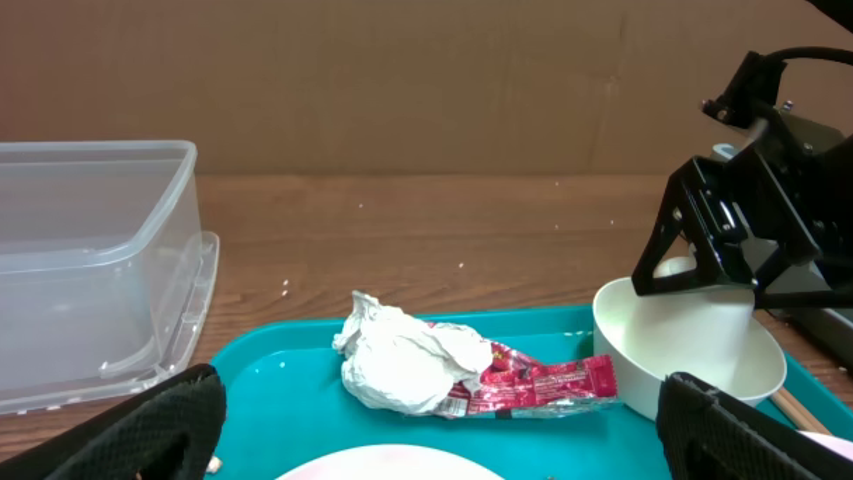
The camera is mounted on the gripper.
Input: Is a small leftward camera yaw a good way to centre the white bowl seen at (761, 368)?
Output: no
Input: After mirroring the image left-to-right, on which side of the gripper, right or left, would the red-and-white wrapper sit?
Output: left
